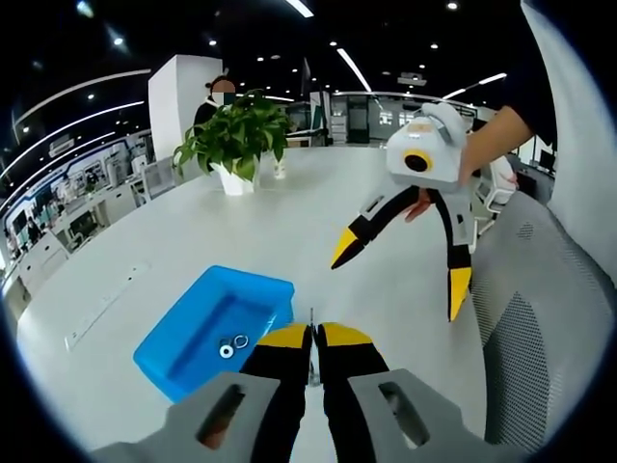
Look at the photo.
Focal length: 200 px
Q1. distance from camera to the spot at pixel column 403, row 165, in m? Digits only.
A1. 0.172

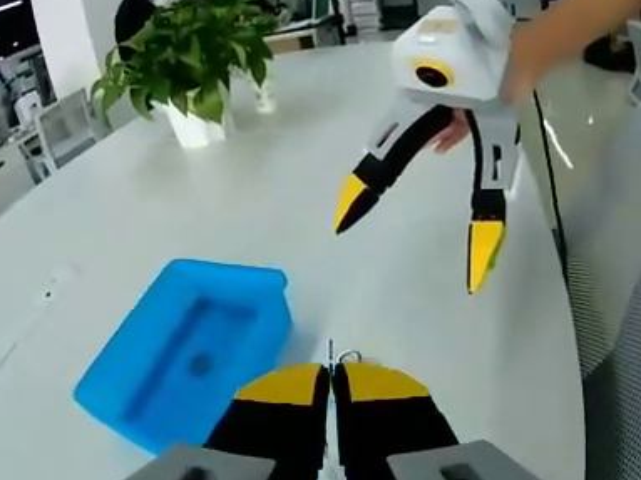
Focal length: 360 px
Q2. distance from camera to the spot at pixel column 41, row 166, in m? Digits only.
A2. 1.946

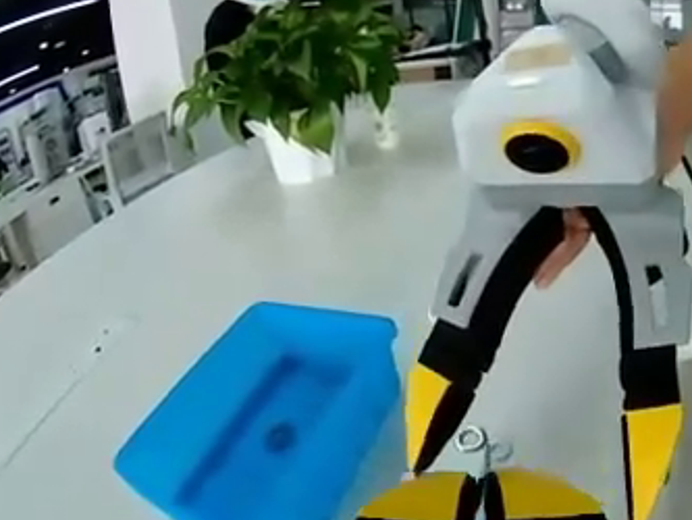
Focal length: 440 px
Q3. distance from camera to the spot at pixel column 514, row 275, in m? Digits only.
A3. 0.182

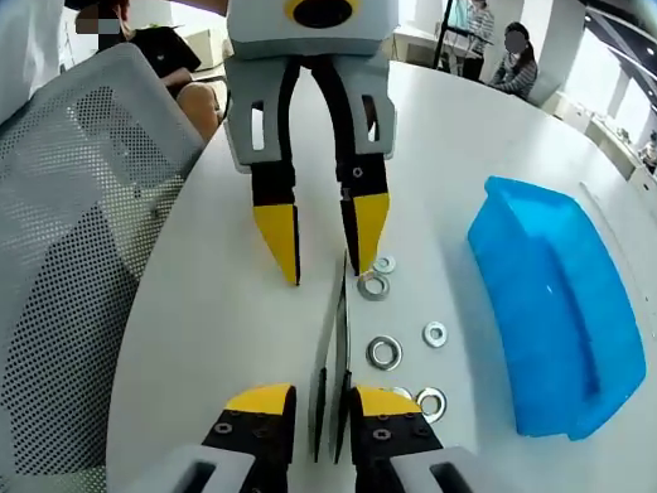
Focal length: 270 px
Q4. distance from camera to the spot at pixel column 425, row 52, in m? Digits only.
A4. 1.922

